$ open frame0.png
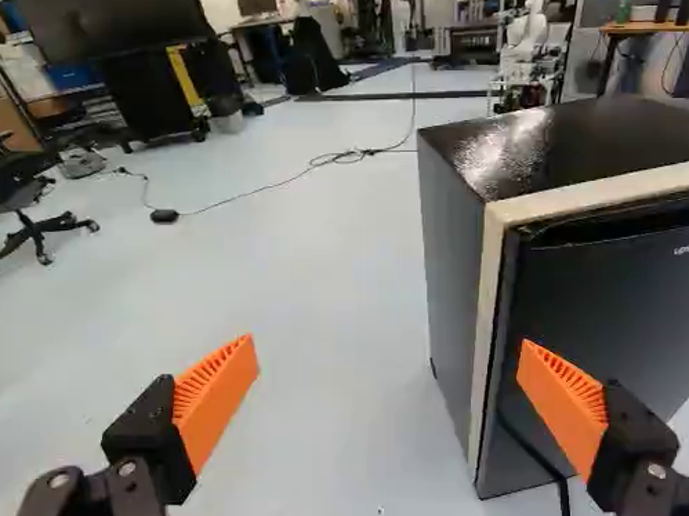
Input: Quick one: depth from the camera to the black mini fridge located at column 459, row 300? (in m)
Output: Around 0.59m.
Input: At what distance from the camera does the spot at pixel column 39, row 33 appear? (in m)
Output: Around 3.33m.
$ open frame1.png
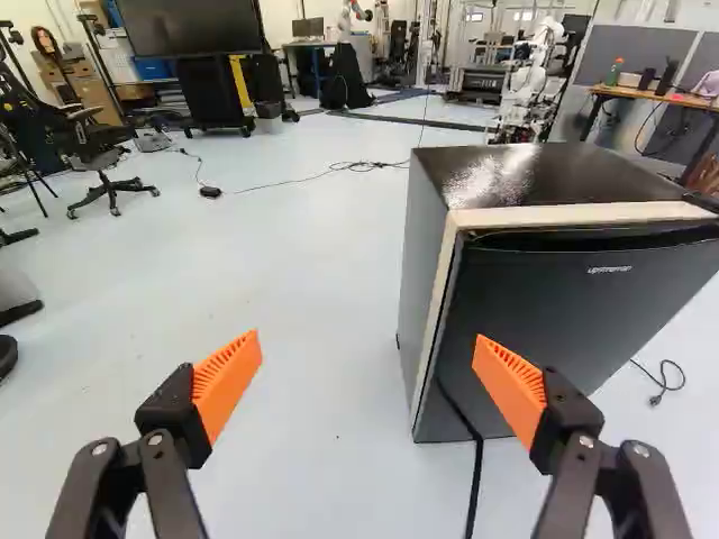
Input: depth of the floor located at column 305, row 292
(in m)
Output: Around 1.43m.
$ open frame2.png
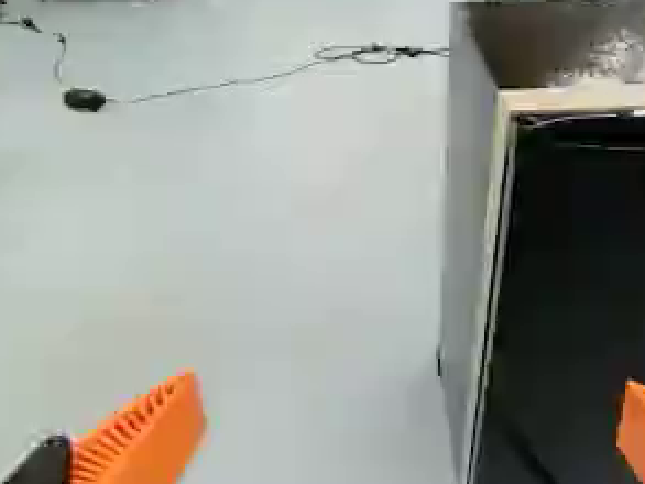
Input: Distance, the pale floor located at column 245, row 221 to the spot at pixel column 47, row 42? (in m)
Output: Around 2.57m.
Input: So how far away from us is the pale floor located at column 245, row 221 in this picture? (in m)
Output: Around 1.82m.
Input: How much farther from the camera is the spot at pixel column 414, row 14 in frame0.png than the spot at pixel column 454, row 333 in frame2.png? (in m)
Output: 6.41m.
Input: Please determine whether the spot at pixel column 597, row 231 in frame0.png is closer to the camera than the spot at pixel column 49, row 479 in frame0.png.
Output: No.
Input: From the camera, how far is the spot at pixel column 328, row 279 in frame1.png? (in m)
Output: Around 1.51m.
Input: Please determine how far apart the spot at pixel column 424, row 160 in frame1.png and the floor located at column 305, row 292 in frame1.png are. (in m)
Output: Around 1.01m.
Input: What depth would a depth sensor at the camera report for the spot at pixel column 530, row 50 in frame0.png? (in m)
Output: Around 2.33m.
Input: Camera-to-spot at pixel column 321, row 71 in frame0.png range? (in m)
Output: Around 5.60m.
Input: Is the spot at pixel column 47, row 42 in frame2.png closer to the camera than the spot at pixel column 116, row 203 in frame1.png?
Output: No.
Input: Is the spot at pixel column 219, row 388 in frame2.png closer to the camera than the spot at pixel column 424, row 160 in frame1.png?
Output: No.
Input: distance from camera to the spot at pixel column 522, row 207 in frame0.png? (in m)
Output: Around 0.36m.
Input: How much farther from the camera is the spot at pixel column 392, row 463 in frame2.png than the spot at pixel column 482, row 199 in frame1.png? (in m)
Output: 0.57m.
